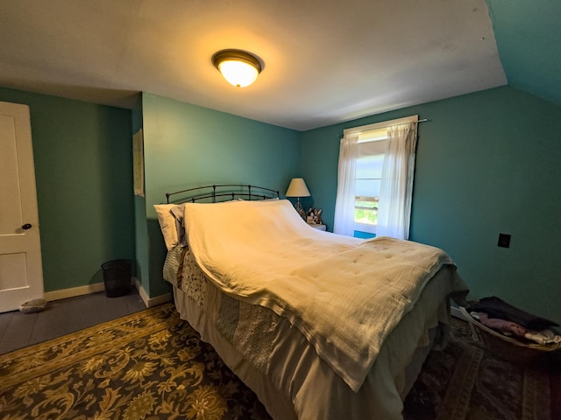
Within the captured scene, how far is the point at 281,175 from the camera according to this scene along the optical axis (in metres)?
3.74

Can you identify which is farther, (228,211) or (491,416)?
(228,211)

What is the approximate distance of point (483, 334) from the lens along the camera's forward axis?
72.6 inches

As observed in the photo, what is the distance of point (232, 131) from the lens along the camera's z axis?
3068mm

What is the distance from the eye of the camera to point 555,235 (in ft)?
6.18

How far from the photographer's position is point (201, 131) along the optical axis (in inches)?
109

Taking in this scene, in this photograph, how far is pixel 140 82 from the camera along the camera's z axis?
7.00ft

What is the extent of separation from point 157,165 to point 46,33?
4.05 ft

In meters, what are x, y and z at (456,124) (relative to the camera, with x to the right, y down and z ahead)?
(1.89, -0.92, 2.36)

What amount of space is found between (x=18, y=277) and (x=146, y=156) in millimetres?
1865

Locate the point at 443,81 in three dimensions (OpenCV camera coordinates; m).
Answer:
(1.52, -1.20, 2.04)

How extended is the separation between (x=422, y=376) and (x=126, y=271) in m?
3.24

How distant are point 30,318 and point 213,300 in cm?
222

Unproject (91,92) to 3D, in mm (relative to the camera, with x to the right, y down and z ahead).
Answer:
(-2037, -1272, 2359)

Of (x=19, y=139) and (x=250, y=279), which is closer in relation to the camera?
(x=250, y=279)

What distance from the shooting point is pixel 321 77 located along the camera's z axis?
78.5 inches

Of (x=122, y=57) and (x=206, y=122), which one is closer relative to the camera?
(x=122, y=57)

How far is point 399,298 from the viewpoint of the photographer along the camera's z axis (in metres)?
1.06

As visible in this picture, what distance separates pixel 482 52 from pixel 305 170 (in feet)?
8.61

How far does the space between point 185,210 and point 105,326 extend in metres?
1.36

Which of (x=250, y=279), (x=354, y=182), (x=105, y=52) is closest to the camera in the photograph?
(x=250, y=279)

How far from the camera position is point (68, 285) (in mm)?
2689

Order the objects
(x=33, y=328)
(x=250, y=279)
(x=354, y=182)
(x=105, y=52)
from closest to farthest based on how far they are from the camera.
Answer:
(x=250, y=279) < (x=105, y=52) < (x=33, y=328) < (x=354, y=182)
